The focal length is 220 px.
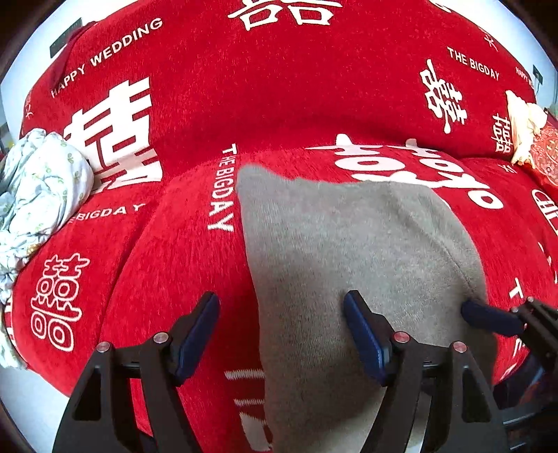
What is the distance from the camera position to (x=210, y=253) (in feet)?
0.75

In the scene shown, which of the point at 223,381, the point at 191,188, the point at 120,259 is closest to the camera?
the point at 223,381

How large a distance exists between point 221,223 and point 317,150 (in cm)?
27.4

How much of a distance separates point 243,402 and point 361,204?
0.675ft

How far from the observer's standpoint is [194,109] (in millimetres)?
373

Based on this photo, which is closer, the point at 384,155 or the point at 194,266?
the point at 194,266

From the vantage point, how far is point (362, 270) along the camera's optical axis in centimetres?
13.6

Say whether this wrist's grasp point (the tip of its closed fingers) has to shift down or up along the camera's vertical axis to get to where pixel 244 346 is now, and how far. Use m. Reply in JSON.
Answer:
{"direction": "down", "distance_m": 0.055}

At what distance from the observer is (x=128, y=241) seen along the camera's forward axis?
0.29 m

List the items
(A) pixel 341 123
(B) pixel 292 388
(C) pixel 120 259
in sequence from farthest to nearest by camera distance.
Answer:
(A) pixel 341 123
(C) pixel 120 259
(B) pixel 292 388

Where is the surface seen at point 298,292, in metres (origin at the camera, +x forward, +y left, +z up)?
(0.123, -0.010, -0.032)

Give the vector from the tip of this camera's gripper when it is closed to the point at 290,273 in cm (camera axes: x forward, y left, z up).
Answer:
(0.3, -0.6, 1.3)

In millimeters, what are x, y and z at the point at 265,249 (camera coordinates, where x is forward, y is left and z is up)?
(150, 11, -8)

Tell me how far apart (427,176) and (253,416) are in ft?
1.41

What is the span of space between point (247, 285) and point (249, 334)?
4.6 centimetres

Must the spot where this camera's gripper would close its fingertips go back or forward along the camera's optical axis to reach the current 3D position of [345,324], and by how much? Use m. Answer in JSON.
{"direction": "back", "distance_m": 0.025}

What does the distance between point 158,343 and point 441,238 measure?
21.0cm

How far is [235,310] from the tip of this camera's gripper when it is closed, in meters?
0.07

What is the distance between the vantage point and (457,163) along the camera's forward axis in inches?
15.22

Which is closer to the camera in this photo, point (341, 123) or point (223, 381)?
point (223, 381)

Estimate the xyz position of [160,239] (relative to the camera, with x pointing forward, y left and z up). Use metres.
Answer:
(0.260, 0.163, -0.003)

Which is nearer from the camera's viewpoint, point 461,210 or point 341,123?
point 461,210

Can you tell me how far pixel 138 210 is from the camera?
348mm

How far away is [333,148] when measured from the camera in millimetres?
419

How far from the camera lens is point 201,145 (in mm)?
432

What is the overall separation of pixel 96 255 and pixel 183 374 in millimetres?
332

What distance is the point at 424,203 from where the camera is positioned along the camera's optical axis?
182 mm
